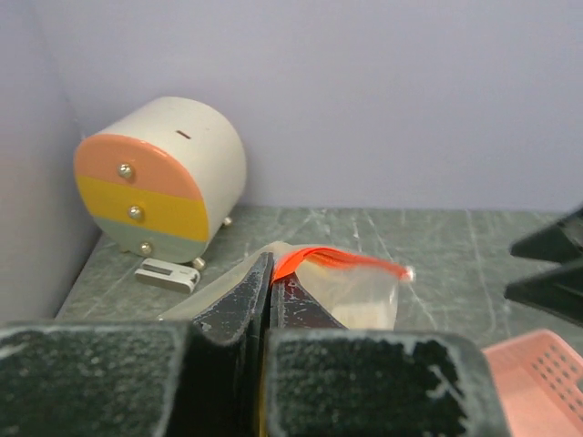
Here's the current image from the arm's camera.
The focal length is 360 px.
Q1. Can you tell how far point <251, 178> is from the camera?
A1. Maybe 29.5 in.

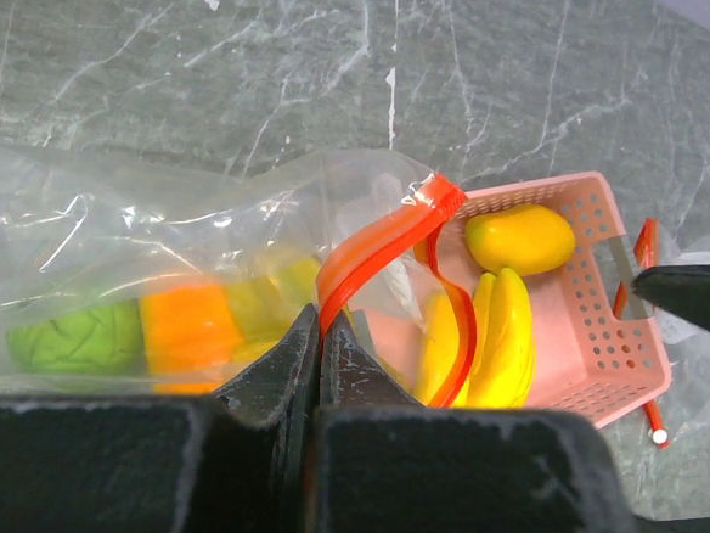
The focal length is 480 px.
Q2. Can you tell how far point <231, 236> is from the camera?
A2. Maybe 14.6 in.

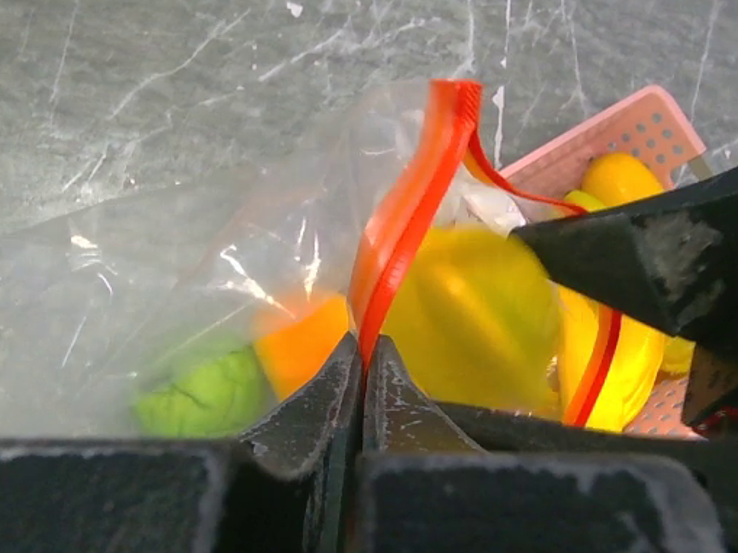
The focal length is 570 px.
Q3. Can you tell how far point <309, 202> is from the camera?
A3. Maybe 15.4 in.

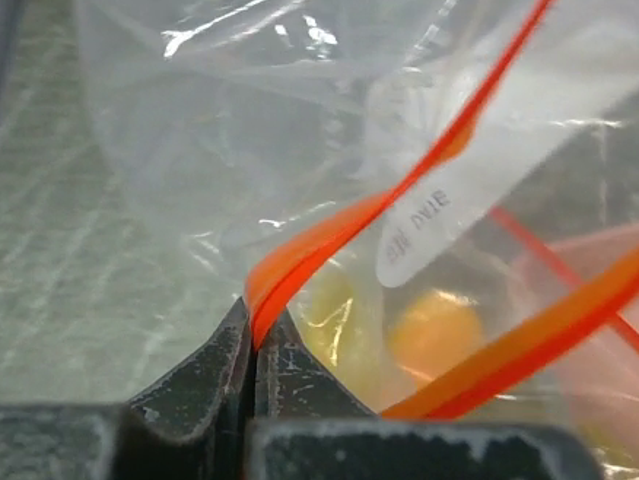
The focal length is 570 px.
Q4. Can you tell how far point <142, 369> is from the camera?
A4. Maybe 16.7 in.

